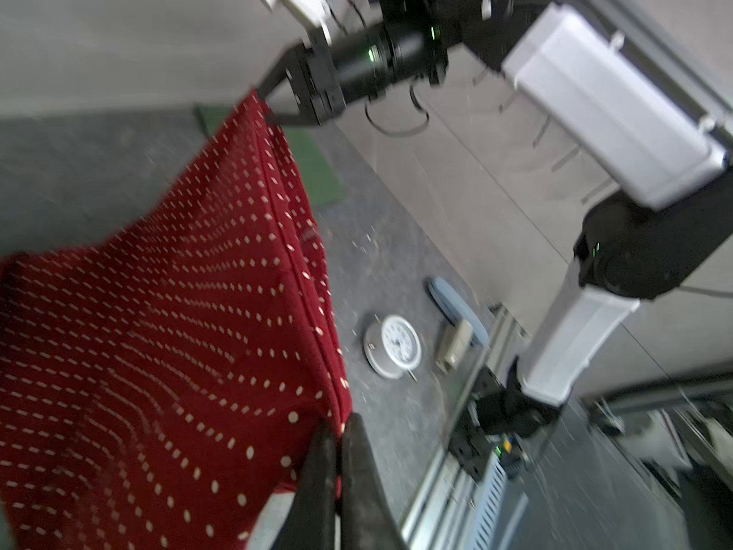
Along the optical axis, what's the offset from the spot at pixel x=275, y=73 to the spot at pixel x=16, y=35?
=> 4.9 cm
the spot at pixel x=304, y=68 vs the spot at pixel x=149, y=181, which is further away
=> the spot at pixel x=149, y=181
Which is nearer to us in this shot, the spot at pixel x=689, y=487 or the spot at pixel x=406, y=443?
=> the spot at pixel x=406, y=443
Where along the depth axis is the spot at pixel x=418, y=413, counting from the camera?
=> 51.0 cm
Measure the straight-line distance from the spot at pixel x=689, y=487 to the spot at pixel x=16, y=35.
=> 151.6 cm
